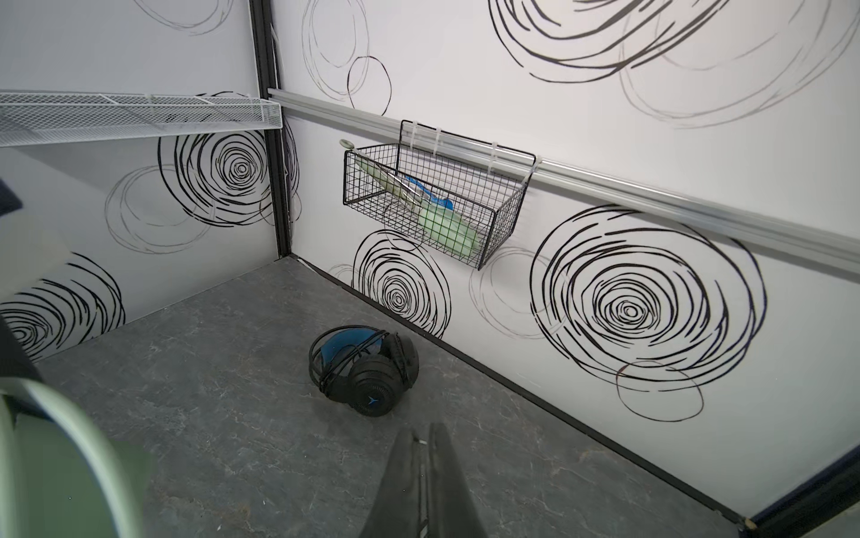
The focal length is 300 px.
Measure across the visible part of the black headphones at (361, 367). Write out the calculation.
True size ≈ 15.5 cm
Edge pixels: (349, 404), (375, 328)
Size in pixels = √((375 - 349)² + (404 - 328)²) = 80 px
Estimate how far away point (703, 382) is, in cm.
48.1
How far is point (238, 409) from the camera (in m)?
0.521
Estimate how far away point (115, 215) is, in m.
0.610
